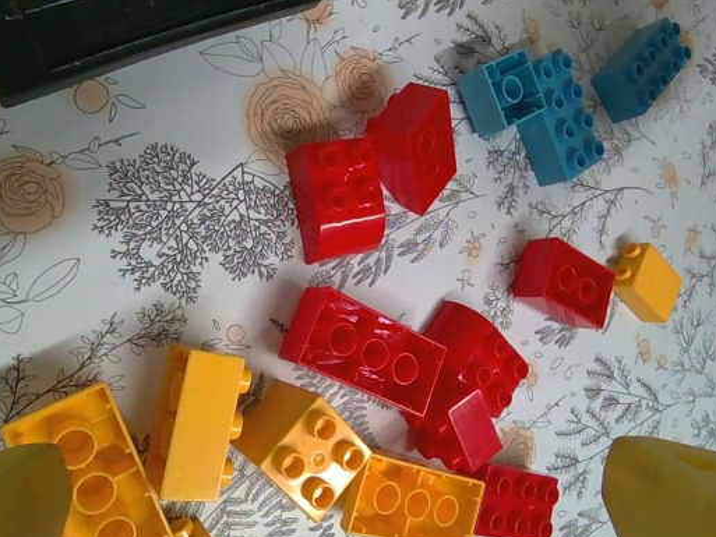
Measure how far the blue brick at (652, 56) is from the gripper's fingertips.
32.8 centimeters
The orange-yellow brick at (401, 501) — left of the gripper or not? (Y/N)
N
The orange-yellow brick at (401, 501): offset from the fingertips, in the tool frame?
2.8 centimeters to the right, 11.4 centimeters down, 9.0 centimeters forward
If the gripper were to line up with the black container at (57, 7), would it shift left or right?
left
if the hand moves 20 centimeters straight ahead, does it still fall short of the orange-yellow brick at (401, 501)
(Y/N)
N
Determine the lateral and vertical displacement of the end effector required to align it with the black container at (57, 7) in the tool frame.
7.7 centimeters to the left, 7.1 centimeters up
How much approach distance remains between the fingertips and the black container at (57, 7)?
9.6 centimeters
